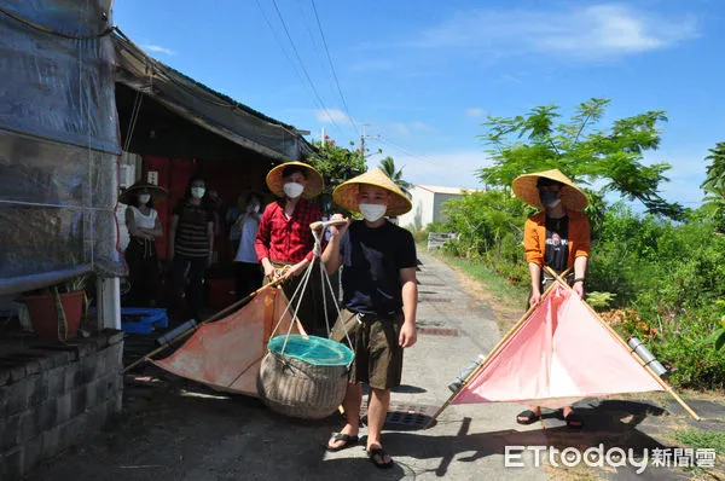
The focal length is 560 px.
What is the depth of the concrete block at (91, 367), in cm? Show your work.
Edges: (89, 356), (89, 382)
Real size ≈ 17.7 cm
Size in the image = 382 - 356 = 26 px
Depth = focal length · real size / size in the image = 560 · 17.7 / 26 = 381.2 cm
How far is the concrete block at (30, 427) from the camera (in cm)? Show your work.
Edges: (30, 409), (28, 440)
Real size ≈ 18.1 cm
Size in the image = √((30 - 28)² + (440 - 409)²) = 31 px
Depth = focal length · real size / size in the image = 560 · 18.1 / 31 = 327.0 cm
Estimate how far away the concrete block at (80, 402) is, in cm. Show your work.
Edges: (80, 386), (78, 414)
Real size ≈ 18.6 cm
Size in the image = √((80 - 78)² + (414 - 386)²) = 28 px
Depth = focal length · real size / size in the image = 560 · 18.6 / 28 = 372.0 cm
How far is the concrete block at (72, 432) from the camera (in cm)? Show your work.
Edges: (54, 444), (95, 414)
Real size ≈ 32.5 cm
Size in the image = √((95 - 54)² + (444 - 414)²) = 51 px
Depth = focal length · real size / size in the image = 560 · 32.5 / 51 = 356.9 cm
